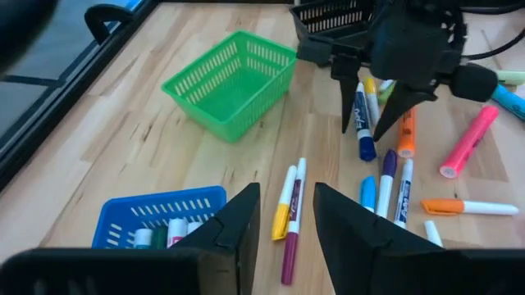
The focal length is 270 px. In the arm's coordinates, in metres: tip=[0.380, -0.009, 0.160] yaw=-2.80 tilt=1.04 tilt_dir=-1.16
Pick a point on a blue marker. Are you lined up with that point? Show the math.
Blue marker: at (367, 150)
Going straight down, the gripper lands at: (299, 287)
Gap right in the picture ~ 0.088 m
Gap up in the picture ~ 0.135 m
Picture right, in the arm's axes = (cos(yaw), sin(yaw)) = (cos(-2.80), sin(-2.80)) = (-0.942, -0.335)
Picture up, in the arm's axes = (-sin(yaw), cos(yaw)) = (0.335, -0.942)
Move = gap right * picture right + gap up * picture up = 0.088 * (-0.942, -0.335) + 0.135 * (0.335, -0.942) = (-0.038, -0.157) m
New position = tip + move = (0.380, -0.009) + (-0.038, -0.157) = (0.342, -0.166) m
Length of the move = sqrt((-0.038)**2 + (-0.157)**2) = 0.162 m
Lined up (within 0.02 m)? 0.162 >= 0.02, so no
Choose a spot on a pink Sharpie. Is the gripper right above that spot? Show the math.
Pink Sharpie: at (451, 168)
Going straight down, the gripper lands at: (299, 287)
Gap right in the picture ~ 0.172 m
Gap up in the picture ~ 0.108 m
Picture right, in the arm's axes = (cos(yaw), sin(yaw)) = (cos(-2.80), sin(-2.80)) = (-0.942, -0.335)
Picture up, in the arm's axes = (-sin(yaw), cos(yaw)) = (0.335, -0.942)
Move = gap right * picture right + gap up * picture up = 0.172 * (-0.942, -0.335) + 0.108 * (0.335, -0.942) = (-0.126, -0.159) m
New position = tip + move = (0.380, -0.009) + (-0.126, -0.159) = (0.254, -0.168) m
Length of the move = sqrt((-0.126)**2 + (-0.159)**2) = 0.203 m
Lined up (within 0.02 m)? 0.203 >= 0.02, so no
